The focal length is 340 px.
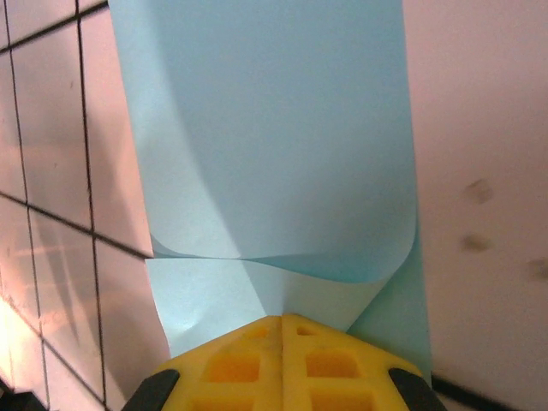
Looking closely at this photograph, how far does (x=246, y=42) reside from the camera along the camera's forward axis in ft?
0.297

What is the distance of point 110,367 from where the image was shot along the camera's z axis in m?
0.177

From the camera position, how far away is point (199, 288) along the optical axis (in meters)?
0.119

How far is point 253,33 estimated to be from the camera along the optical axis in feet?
0.290

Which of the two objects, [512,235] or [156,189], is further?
[156,189]

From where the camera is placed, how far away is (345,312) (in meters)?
0.082

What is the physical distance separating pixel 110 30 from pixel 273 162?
3.84 inches

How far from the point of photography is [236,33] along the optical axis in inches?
3.62

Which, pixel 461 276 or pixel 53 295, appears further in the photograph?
pixel 53 295

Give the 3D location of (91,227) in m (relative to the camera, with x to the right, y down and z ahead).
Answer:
(-0.092, 0.009, 0.169)

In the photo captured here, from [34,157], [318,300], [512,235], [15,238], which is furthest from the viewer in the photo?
[15,238]

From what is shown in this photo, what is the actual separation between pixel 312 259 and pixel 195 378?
0.128 feet

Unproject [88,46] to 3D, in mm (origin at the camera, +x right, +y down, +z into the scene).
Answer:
(-81, -71, 146)

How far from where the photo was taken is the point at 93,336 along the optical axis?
0.185 meters

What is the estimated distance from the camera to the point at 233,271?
10.6 cm

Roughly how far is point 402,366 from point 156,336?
11.1 cm

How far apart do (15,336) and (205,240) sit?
0.964ft
